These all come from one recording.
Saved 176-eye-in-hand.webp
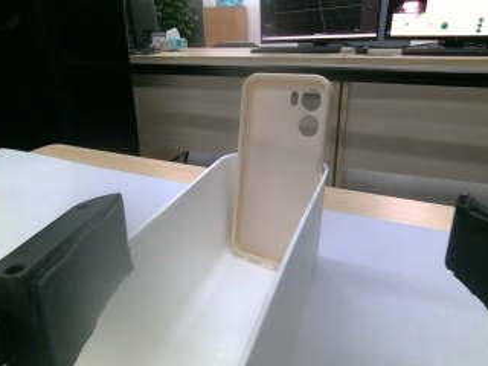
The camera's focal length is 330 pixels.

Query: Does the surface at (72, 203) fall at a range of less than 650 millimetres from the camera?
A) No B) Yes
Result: B) Yes
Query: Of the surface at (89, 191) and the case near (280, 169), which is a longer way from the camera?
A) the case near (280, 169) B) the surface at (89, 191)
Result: B) the surface at (89, 191)
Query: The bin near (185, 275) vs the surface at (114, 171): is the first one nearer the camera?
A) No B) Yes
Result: B) Yes
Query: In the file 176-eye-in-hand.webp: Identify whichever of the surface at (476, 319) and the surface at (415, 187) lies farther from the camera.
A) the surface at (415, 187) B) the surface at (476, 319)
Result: A) the surface at (415, 187)
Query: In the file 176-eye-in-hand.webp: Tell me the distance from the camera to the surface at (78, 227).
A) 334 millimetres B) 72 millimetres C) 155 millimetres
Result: B) 72 millimetres
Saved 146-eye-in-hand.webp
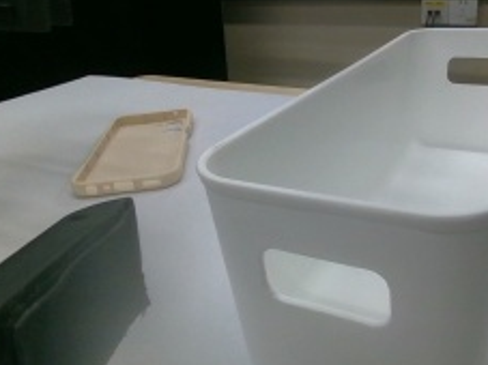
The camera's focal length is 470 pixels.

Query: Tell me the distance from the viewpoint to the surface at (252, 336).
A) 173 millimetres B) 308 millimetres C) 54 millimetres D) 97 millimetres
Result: A) 173 millimetres
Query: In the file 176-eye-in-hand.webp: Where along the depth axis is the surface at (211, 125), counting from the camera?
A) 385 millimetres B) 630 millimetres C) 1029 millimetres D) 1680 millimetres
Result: D) 1680 millimetres
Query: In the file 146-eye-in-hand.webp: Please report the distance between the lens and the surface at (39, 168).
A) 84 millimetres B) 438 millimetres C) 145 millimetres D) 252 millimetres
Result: B) 438 millimetres
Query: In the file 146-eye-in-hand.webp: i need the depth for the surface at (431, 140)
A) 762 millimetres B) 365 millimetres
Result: B) 365 millimetres
